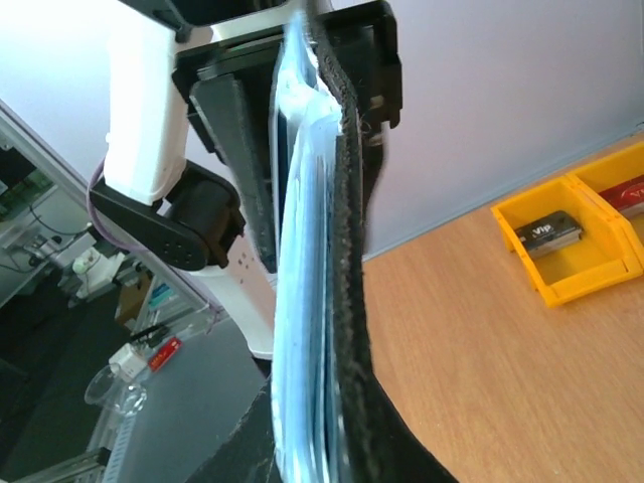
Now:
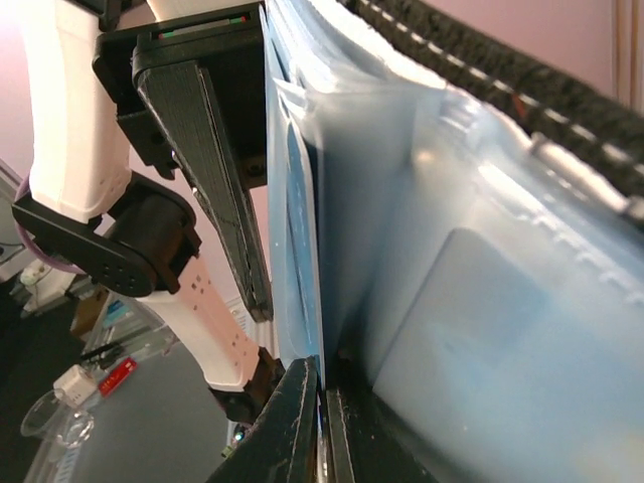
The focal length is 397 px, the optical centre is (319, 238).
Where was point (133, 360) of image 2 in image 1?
[178, 339]
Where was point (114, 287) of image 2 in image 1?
[172, 262]
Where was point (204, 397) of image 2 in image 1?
[245, 370]
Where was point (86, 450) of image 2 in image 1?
[140, 418]
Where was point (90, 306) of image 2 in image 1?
[132, 295]
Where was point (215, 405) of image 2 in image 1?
[257, 374]
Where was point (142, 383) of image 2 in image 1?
[187, 360]
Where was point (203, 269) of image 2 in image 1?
[248, 247]
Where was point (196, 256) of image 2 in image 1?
[241, 235]
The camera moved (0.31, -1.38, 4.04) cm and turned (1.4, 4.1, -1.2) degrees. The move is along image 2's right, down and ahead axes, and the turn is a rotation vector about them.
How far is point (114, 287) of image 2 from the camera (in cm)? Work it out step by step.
Same point in image 1: (172, 262)
Lens distortion: small
Without the rotation = (172, 262) rotated by (-1.4, -4.1, 1.2) degrees = (138, 269)
Parallax in x = 138 - 114 = 24 px
Pixels from centre = 138 - 319 = -181 px
Depth = (focal length * move right - pixels from centre * move ahead) / parallax = (397 * 0.31 - (-181) * 4.04) / 24 = (123.07 - (-731.24)) / 24 = 854.31 / 24 = 35.6 cm
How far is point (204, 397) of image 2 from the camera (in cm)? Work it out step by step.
Same point in image 1: (245, 370)
Lens distortion: small
Without the rotation = (245, 370) rotated by (-1.4, -4.1, 1.2) degrees = (211, 381)
Parallax in y = 381 - 397 = -16 px
Pixels from centre = 381 - 238 = 143 px
Depth = (focal length * move down - pixels from centre * move ahead) / parallax = (397 * (-1.38) - 143 * 4.04) / (-16) = (-547.86 - 577.72) / (-16) = -1125.58 / (-16) = 70.3 cm
